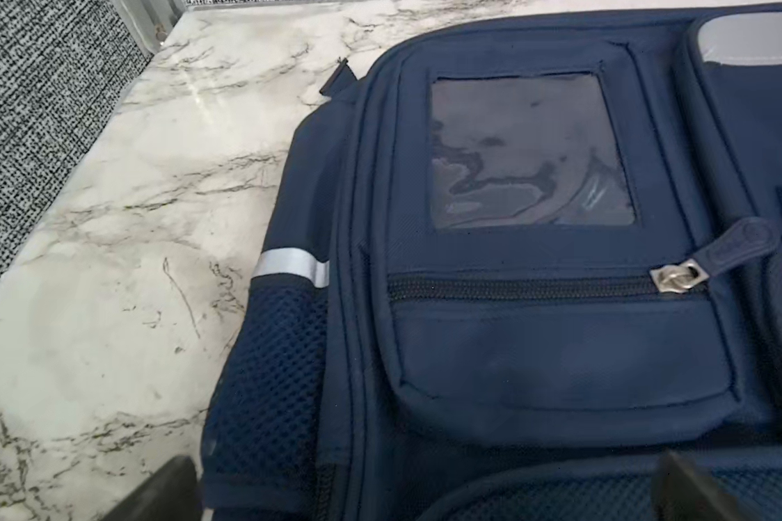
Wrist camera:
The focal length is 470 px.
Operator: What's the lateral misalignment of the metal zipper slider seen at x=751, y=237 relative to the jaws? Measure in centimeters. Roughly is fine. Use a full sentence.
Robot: The lateral move that lines the hand up with the metal zipper slider seen at x=751, y=237 is 11 cm to the right.
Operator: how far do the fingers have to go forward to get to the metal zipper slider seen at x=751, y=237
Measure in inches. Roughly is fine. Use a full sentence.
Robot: Measured along the approach axis, the fingertips are short of the metal zipper slider seen at x=751, y=237 by 3 in.
